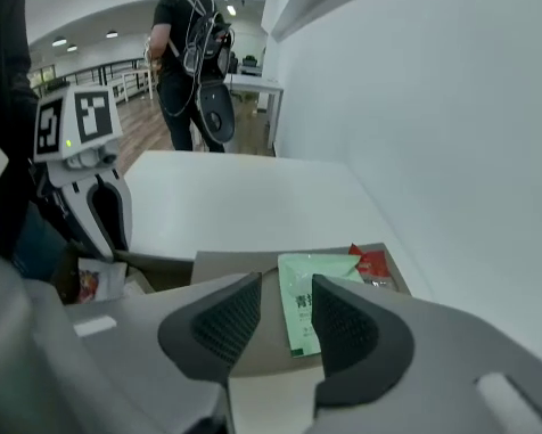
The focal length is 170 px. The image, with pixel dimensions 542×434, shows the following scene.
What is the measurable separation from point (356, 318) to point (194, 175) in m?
0.399

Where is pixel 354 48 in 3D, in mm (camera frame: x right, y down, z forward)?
(272, -561, 370)

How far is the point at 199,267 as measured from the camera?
17.6 centimetres

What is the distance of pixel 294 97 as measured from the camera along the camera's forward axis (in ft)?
3.727

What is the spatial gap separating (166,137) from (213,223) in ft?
8.585

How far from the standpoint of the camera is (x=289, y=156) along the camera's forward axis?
1.274 meters

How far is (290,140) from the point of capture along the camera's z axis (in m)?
1.234

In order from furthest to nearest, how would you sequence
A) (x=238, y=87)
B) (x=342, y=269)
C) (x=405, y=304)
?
(x=238, y=87), (x=342, y=269), (x=405, y=304)

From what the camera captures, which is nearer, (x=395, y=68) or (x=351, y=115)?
(x=395, y=68)

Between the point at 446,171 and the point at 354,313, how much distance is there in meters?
0.306

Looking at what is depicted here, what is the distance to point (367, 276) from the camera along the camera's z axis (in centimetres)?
17.9

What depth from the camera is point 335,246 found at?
0.291m

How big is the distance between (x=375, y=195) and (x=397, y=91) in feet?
0.851

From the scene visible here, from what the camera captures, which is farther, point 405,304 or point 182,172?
point 182,172

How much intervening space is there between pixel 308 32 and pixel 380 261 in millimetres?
1456

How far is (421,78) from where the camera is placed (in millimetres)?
194

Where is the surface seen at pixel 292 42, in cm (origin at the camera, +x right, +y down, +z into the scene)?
(16.5, -170.6, 117.9)

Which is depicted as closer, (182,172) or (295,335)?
(295,335)

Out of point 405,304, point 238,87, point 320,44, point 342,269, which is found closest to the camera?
point 405,304

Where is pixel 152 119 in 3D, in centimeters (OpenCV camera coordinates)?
(-227.2, -171.9, 258.3)

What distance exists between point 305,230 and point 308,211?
0.166 feet

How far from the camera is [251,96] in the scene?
11.134ft

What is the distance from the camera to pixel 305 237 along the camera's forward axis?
30.0cm
